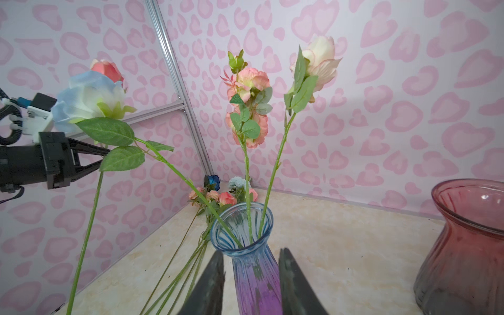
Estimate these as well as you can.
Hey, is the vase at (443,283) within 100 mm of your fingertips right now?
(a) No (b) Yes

(a) No

